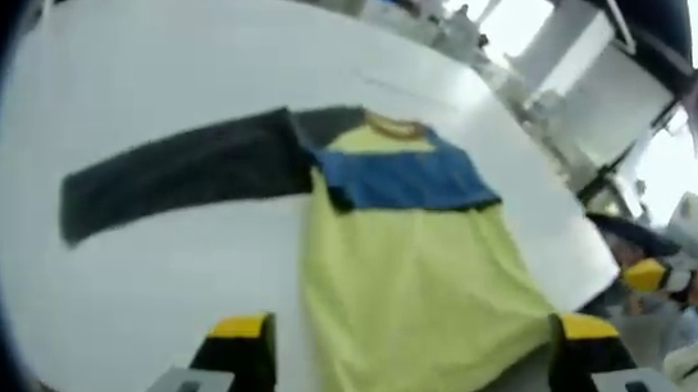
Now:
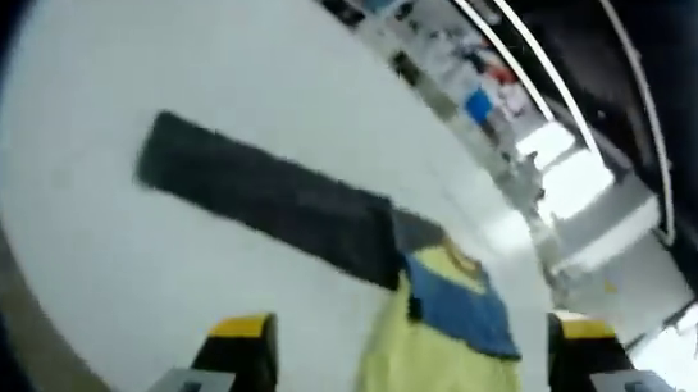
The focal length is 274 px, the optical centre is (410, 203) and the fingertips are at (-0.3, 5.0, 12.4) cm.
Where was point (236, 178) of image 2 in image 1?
[132, 181]
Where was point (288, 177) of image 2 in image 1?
[169, 150]
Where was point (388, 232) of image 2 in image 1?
[291, 139]
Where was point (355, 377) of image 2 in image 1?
[298, 293]
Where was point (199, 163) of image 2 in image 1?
[101, 191]
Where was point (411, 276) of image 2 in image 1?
[323, 167]
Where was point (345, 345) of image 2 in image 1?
[275, 269]
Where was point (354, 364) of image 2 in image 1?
[294, 281]
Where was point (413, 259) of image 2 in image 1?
[326, 151]
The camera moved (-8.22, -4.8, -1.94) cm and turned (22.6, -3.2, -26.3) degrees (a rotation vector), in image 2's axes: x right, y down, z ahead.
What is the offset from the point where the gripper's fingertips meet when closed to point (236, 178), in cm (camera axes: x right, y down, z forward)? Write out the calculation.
Same point in image 1: (132, 181)
Lens distortion: too large to triangulate
Depth by eye ~ 21.6 cm
Right of the camera ~ -16.2 cm
Down from the camera ~ -2.3 cm
Offset = (right, down, depth) - fingertips = (-16.2, -2.3, 21.6) - (-0.3, 5.0, 12.4) = (-15.9, -7.3, 9.2) cm
Between the fingers? no
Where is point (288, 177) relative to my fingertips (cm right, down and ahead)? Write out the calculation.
Same point in image 1: (169, 150)
Lens distortion: too large to triangulate
Depth by eye ~ 27.5 cm
Right of the camera ~ -13.2 cm
Down from the camera ~ -2.8 cm
Offset = (right, down, depth) - fingertips = (-13.2, -2.8, 27.5) - (-0.3, 5.0, 12.4) = (-12.9, -7.8, 15.1) cm
Between the fingers? no
